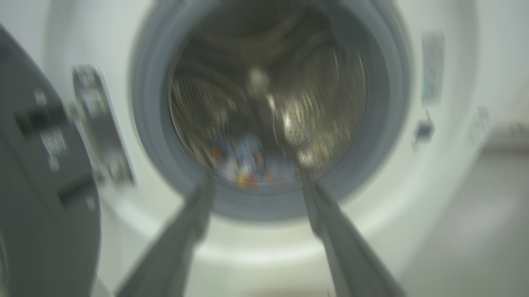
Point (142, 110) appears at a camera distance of 210 millimetres.
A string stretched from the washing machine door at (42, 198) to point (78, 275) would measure 99 millimetres.
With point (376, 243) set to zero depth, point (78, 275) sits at -145 millimetres.
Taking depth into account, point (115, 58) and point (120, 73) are 14 millimetres apart.
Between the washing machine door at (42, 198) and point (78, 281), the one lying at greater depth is point (78, 281).
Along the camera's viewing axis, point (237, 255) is 331 millimetres out.
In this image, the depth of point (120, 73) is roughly 192 millimetres.
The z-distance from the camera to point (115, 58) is 185 millimetres.
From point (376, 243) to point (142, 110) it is 403 millimetres.
